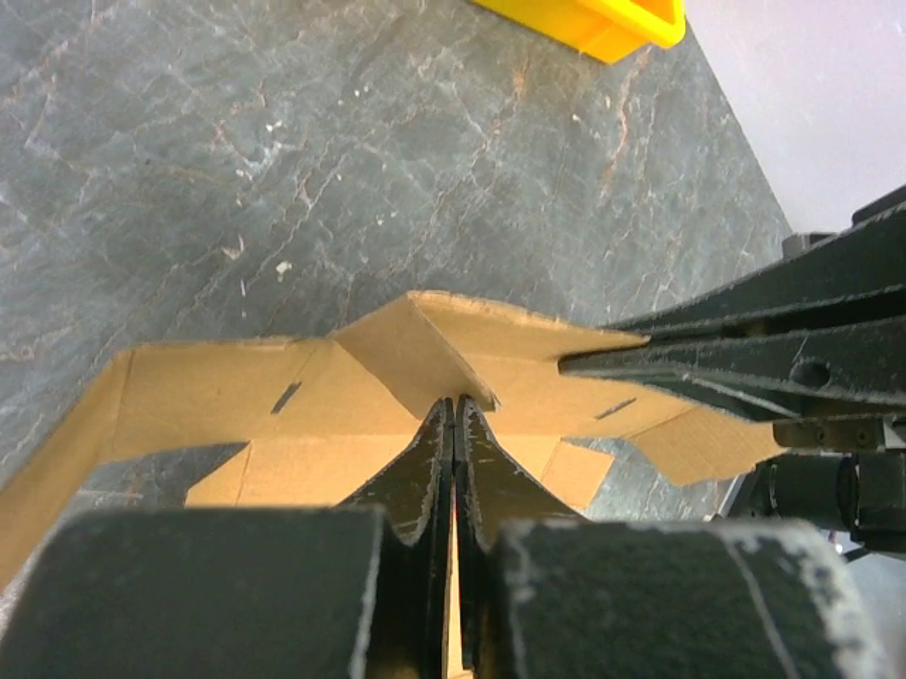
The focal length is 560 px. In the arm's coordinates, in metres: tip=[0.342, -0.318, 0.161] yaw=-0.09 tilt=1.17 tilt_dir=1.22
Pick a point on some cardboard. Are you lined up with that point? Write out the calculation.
Cardboard: at (326, 409)
Spot straight below the gripper: (309, 436)
Error right in the image ≈ -0.002 m
Error up in the image ≈ 0.010 m
Image right, in the arm's axes = (cos(yaw), sin(yaw)) = (cos(-0.09), sin(-0.09)) = (0.996, -0.090)
Image up, in the arm's axes = (-sin(yaw), cos(yaw)) = (0.090, 0.996)
Move = error right × image right + error up × image up = -0.002 × (0.996, -0.090) + 0.010 × (0.090, 0.996) = (-0.001, 0.010) m
New position = tip + move = (0.342, -0.318) + (-0.001, 0.010) = (0.341, -0.308) m
Distance to move = √((-0.001)² + 0.010²) = 0.010 m
Lined up (within 0.02 m)? 0.010 < 0.02, so yes
